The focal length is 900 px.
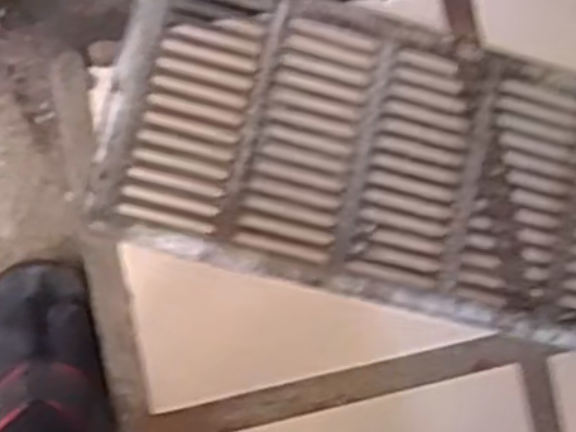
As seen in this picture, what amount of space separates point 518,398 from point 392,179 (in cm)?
21.0

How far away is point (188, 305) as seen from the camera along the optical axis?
72.1cm

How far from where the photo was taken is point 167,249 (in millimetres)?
721

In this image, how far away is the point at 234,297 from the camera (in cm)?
72.5

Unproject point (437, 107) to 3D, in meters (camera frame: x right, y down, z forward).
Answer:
(0.125, -0.091, 0.743)

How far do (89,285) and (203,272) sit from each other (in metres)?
0.087

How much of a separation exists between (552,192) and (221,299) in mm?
291

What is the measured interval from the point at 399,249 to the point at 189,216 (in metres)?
0.170

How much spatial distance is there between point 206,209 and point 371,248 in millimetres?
135

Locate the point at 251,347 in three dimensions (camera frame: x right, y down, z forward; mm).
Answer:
(-28, 104, 723)

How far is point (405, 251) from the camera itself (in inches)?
28.77

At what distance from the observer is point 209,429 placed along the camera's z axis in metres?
0.715

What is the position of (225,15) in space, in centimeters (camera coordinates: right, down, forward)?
(-4.9, -16.2, 73.8)

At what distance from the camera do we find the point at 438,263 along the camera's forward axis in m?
0.730

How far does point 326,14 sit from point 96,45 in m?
0.184

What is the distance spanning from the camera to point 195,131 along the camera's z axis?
0.729 meters

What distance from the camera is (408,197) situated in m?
0.736

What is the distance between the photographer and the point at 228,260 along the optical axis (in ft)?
2.382
